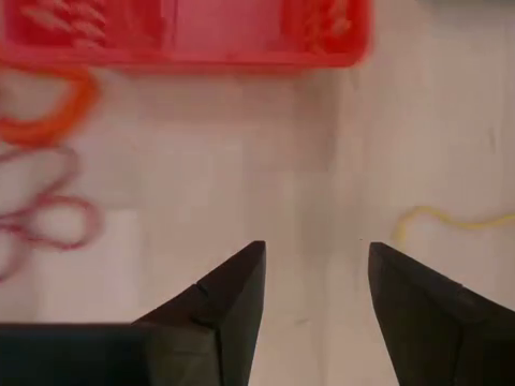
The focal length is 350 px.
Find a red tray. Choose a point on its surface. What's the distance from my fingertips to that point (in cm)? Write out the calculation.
Where the fingertips would meet: at (323, 254), depth ≈ 10.9 cm
Red tray: at (147, 33), depth ≈ 15.5 cm
Ahead = object depth − fingertip depth = 15.5 − 10.9 = 4.6 cm
Right of the fingertips ≈ -7.4 cm
Down from the fingertips ≈ -9.1 cm
Distance = √(ahead² + right² + down²) = √(4.6² + (-7.4)² + (-9.1)²) = 12.6 cm
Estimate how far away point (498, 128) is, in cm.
18.4
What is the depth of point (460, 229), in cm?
18.3
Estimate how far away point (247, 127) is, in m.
0.17
